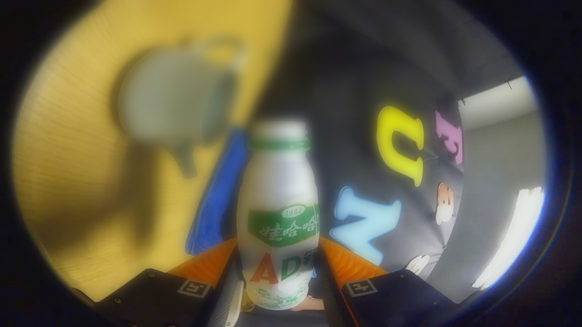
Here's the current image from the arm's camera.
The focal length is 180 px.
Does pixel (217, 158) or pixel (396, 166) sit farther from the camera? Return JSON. {"result": "pixel (396, 166)"}
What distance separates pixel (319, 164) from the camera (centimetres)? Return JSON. {"result_cm": 45.6}
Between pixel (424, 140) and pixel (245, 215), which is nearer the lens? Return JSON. {"result": "pixel (245, 215)"}
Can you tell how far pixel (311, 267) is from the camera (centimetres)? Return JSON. {"result_cm": 10.2}
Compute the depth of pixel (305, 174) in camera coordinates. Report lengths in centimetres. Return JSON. {"result_cm": 9.1}
